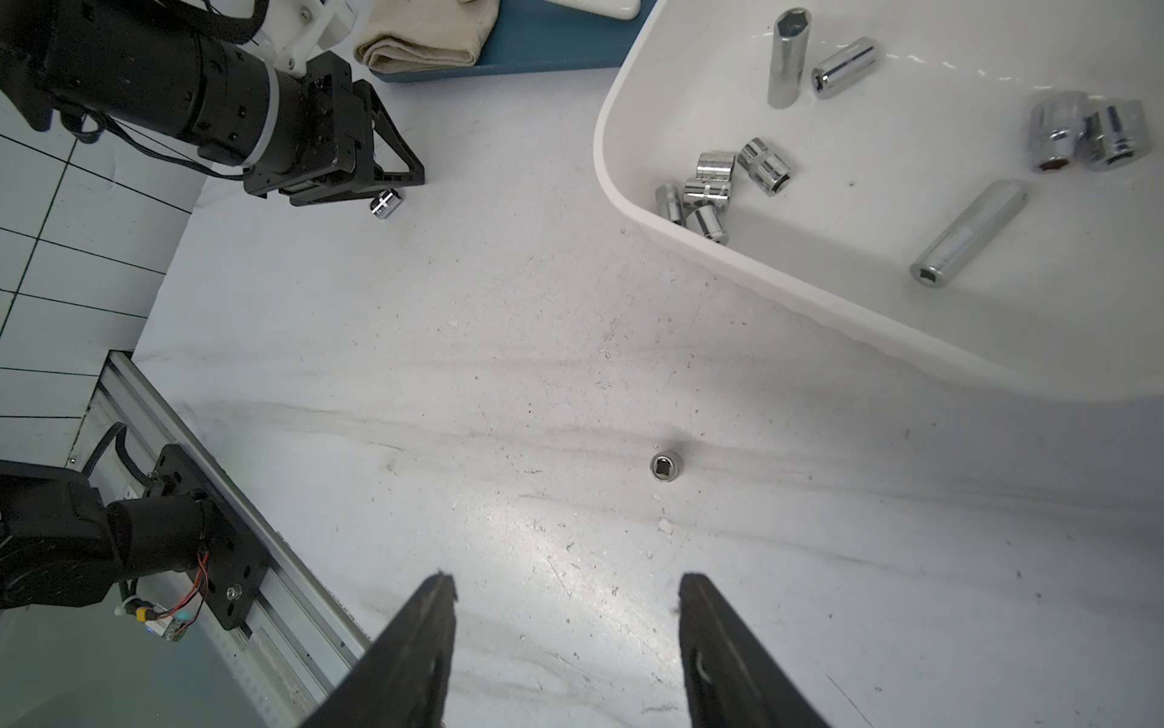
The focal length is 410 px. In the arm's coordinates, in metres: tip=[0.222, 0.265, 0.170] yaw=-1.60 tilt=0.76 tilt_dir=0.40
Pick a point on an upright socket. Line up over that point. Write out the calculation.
Upright socket: pixel (667, 466)
Spot straight below the gripper: (669, 515)
Gap right in the image ≈ 0.003 m
Gap up in the image ≈ 0.027 m
Image right, in the arm's axes = (cos(yaw), sin(yaw)) = (cos(-1.60), sin(-1.60)) = (-0.029, -1.000)
Image up, in the arm's axes = (-sin(yaw), cos(yaw)) = (1.000, -0.029)
Move = gap right × image right + gap up × image up = 0.003 × (-0.029, -1.000) + 0.027 × (1.000, -0.029) = (0.027, -0.004) m
Goal = tip + move = (0.222, 0.265) + (0.027, -0.004) = (0.249, 0.261) m
Distance to move = √(0.027² + (-0.004)²) = 0.027 m
Already lined up (within 0.02 m)? 0.027 ≥ 0.02, so no
